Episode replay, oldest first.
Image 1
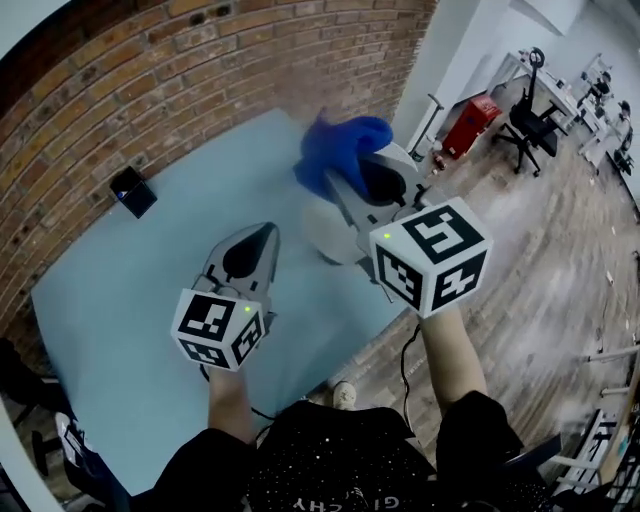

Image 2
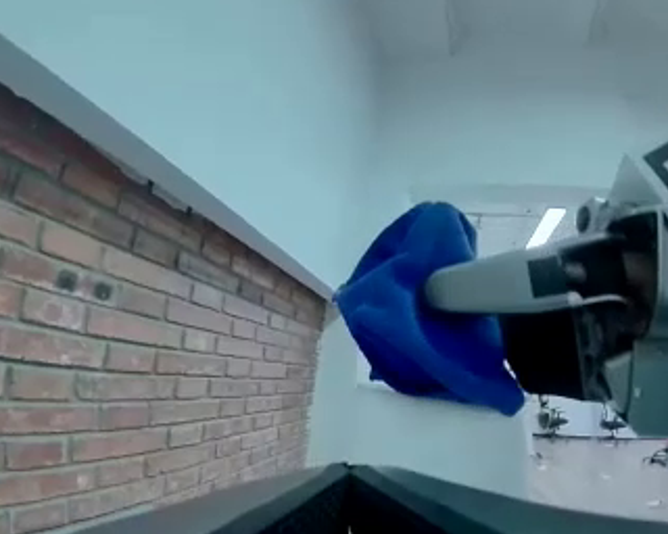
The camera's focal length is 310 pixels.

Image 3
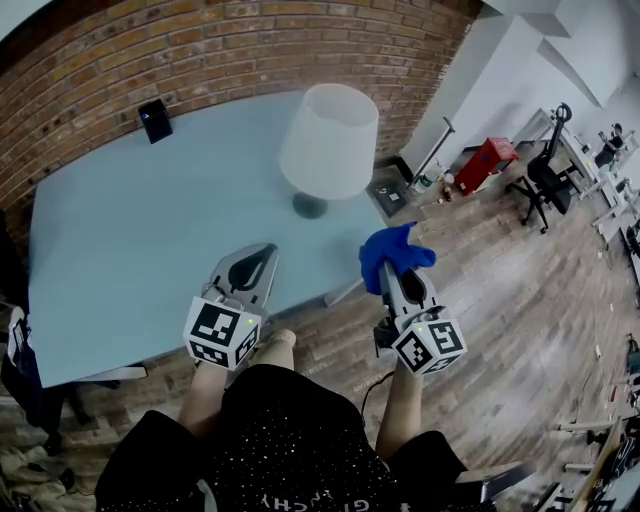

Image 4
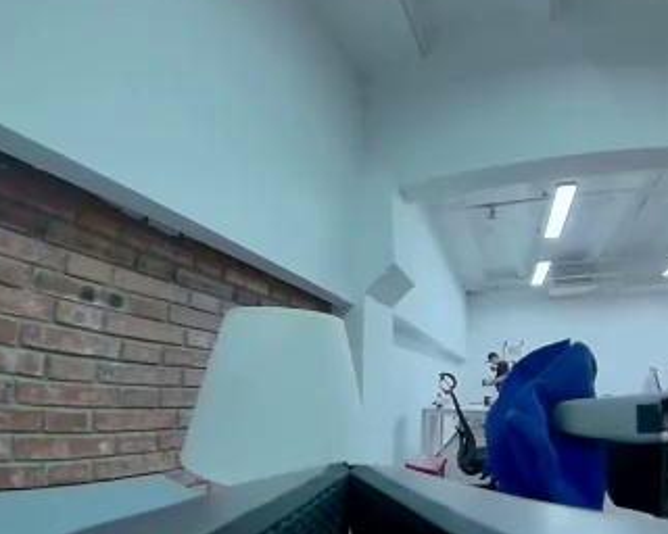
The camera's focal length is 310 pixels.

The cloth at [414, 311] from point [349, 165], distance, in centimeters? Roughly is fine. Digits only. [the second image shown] 138
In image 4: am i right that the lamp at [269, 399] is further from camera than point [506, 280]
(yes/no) no
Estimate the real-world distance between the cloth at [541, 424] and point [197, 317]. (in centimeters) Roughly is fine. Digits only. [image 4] 96
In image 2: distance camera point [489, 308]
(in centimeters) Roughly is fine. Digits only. 15
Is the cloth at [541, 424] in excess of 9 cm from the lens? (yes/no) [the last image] yes
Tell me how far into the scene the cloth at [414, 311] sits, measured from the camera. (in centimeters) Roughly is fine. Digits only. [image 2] 17
